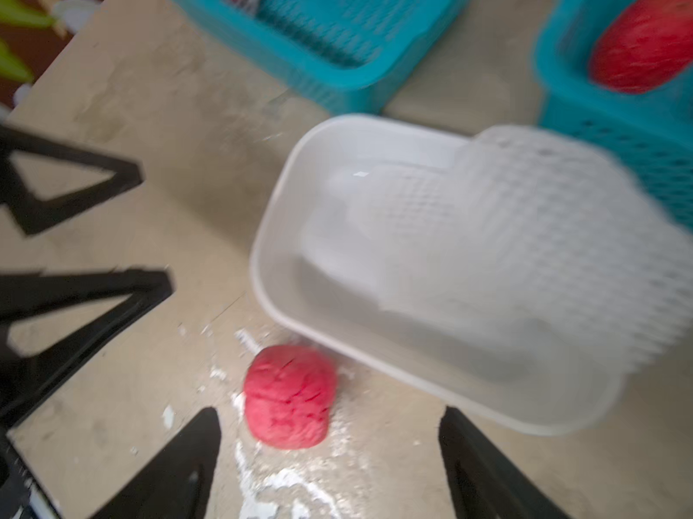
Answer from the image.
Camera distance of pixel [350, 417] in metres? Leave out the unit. 0.247
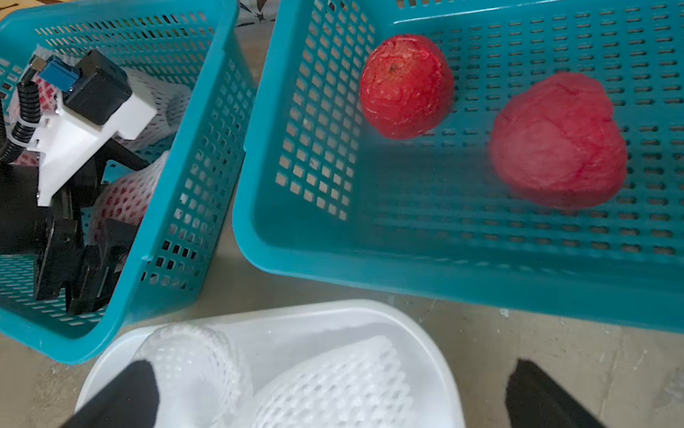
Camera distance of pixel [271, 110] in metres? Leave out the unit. 0.233
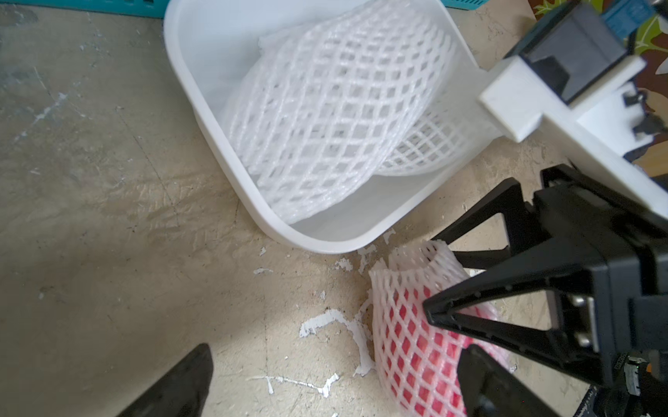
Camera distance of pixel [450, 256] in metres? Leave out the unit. 0.182
